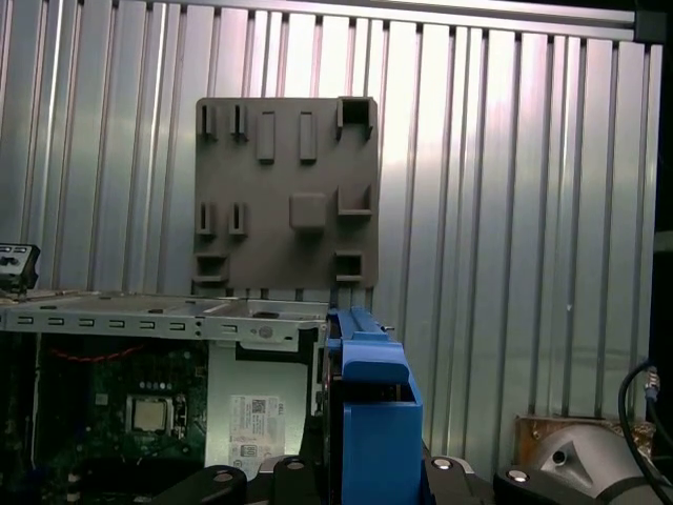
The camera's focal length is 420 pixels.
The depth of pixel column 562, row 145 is 49.0 centimetres.
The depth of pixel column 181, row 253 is 47.2 centimetres.
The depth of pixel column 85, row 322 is 29.8 centimetres.
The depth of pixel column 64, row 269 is 46.8 centimetres.
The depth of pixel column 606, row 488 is 38.8 centimetres.
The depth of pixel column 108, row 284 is 46.9 centimetres.
